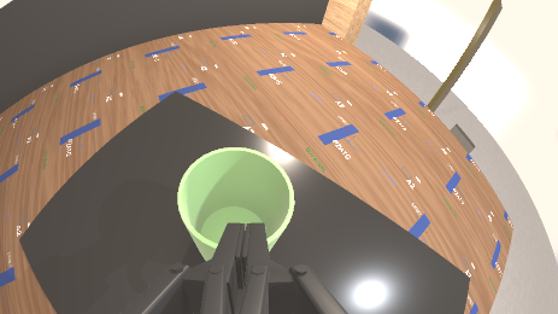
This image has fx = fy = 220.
I need to move sideways to line up with the mug at (234,196), and the move is 20 millimetres to the left.
I need to move sideways to line up with the spot at (399,228), and the move is 197 millimetres to the right.
I need to move sideways to line up with the spot at (260,150), and the move is 6 millimetres to the right.
I need to move sideways to line up with the spot at (30,204), and the move is 338 millimetres to the left.
Relative to where the jaws point in the wrist view, the spot at (260,150) is 18 millimetres up.
The approach depth from the fingertips to the mug at (234,196) is about 106 millimetres.
The approach depth from the fingertips to the spot at (399,228) is about 128 millimetres.
